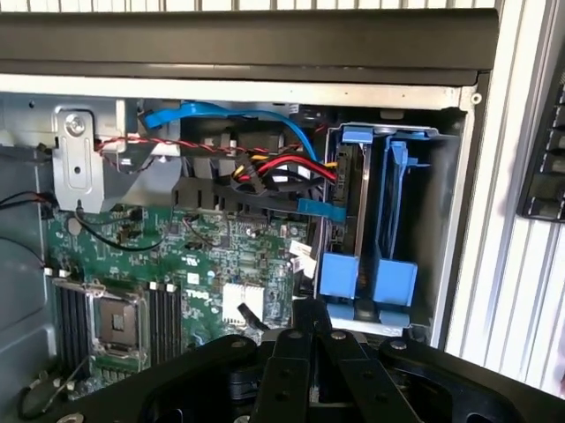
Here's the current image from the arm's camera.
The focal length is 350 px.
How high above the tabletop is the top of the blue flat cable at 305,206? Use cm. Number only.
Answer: 16.0
